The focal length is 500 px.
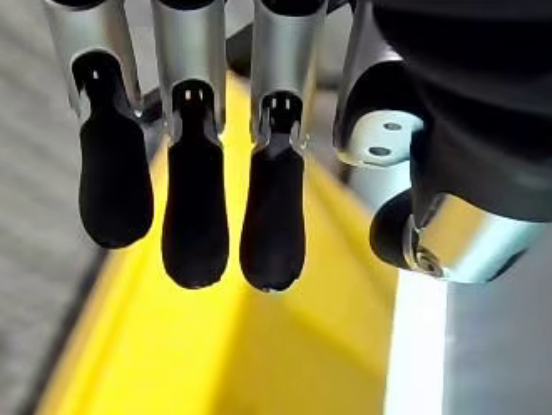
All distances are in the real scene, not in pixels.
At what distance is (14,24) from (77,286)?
35.5 centimetres

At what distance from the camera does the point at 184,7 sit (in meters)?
0.12

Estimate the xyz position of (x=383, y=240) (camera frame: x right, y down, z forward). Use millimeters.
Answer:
(34, 10, 157)

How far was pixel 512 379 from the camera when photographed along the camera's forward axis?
0.88 meters

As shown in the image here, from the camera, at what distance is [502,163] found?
0.07m

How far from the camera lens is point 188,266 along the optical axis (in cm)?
15.4

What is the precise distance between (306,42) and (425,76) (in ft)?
0.20

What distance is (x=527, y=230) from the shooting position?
98 millimetres

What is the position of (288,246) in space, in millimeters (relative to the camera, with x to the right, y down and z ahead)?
(3, 10, 134)

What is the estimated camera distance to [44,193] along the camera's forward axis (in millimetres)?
656

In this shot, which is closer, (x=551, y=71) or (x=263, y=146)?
(x=551, y=71)

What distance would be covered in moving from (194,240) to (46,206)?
56.9 centimetres

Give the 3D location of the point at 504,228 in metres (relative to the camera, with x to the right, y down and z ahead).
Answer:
(0.045, 0.004, 0.099)

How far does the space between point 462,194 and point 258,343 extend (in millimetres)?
510

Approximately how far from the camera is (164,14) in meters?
0.12

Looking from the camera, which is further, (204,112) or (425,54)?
(204,112)

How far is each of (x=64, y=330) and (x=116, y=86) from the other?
58.5cm

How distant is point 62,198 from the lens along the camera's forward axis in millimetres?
672

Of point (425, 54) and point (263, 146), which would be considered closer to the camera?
point (425, 54)

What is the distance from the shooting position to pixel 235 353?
0.55 meters

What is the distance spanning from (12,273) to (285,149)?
57.9cm
